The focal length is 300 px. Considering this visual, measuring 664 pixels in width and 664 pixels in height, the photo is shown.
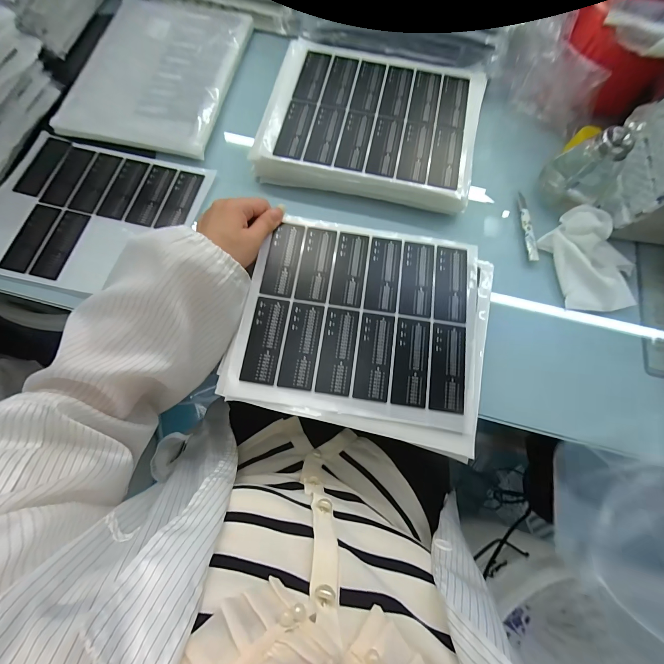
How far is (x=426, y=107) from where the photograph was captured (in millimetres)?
398

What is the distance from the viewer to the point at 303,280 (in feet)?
1.114

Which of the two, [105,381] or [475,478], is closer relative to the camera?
[105,381]

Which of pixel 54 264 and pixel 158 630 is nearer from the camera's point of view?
pixel 158 630

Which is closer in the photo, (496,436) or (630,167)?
(630,167)

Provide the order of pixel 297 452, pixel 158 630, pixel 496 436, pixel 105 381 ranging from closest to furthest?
pixel 158 630 → pixel 105 381 → pixel 297 452 → pixel 496 436

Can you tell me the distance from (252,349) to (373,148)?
29.0 centimetres

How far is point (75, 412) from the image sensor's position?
0.260m

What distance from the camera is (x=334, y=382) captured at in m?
0.310

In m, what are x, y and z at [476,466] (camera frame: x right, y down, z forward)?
(0.485, 0.452, 1.010)

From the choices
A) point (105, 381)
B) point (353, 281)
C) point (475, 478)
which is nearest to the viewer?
point (105, 381)

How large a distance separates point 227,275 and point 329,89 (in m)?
0.305

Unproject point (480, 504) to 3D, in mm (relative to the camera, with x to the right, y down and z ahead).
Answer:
(392, 455, 794)

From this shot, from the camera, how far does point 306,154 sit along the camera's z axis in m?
0.372

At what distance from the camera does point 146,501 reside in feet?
0.907

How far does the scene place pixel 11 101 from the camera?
38.1 centimetres

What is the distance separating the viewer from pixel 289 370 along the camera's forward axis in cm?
31.1

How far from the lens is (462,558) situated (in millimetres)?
282

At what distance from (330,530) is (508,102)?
0.607 metres

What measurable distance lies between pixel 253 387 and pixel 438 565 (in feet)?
0.742

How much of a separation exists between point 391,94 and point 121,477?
1.767 feet

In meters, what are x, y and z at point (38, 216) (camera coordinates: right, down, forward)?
(-0.368, -0.145, 0.377)

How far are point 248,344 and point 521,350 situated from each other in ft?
1.112
